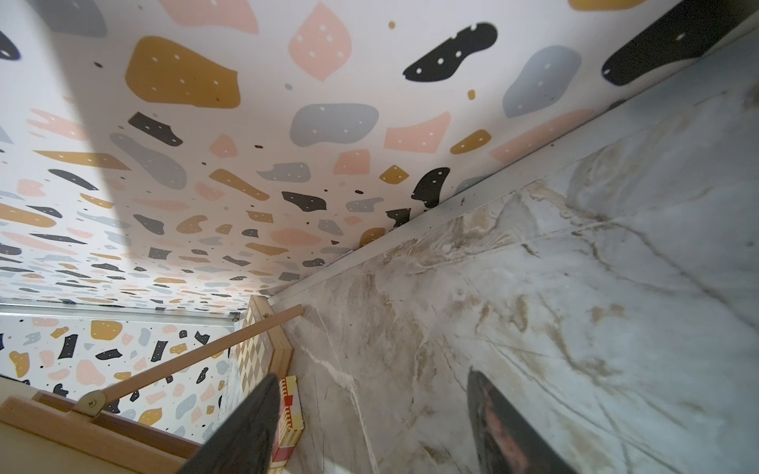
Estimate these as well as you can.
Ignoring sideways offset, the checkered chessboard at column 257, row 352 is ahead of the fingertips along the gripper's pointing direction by 9.6 inches.
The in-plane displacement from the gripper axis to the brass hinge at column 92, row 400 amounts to 10.4 inches left and 6.0 inches down.
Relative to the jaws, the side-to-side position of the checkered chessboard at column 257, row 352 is 7.6 inches left.
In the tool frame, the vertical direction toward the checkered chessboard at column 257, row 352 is down.
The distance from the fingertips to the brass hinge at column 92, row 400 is 12.6 inches.
